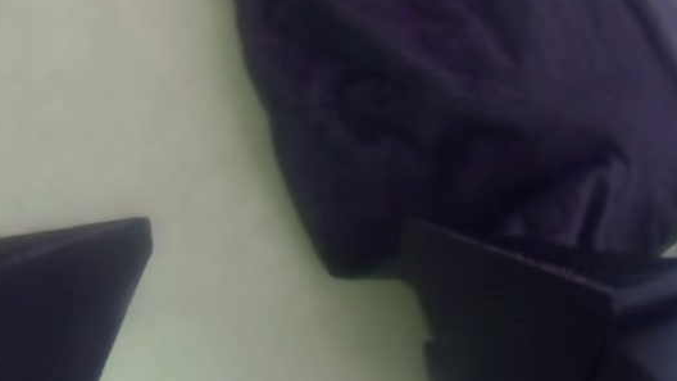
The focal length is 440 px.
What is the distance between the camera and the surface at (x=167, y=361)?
It's about 16.6 cm away.

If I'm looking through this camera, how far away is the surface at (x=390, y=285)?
Its depth is about 18.5 cm.

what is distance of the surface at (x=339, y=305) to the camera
18.1 cm from the camera.

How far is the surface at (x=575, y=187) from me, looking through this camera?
It's about 20.0 cm away.

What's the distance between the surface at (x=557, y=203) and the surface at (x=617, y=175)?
4.8 cm or so.

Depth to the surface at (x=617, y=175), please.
Roughly 20.5 cm.

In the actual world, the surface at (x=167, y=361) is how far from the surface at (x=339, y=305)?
7.6 cm

